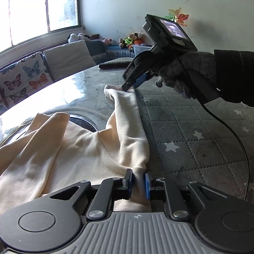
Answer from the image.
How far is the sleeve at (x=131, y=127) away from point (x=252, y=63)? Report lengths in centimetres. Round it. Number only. 22
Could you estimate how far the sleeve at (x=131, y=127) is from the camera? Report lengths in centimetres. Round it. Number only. 21
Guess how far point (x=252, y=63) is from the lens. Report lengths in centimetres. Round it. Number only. 14
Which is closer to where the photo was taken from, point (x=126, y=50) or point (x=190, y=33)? point (x=190, y=33)
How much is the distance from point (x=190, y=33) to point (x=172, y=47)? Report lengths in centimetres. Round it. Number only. 147
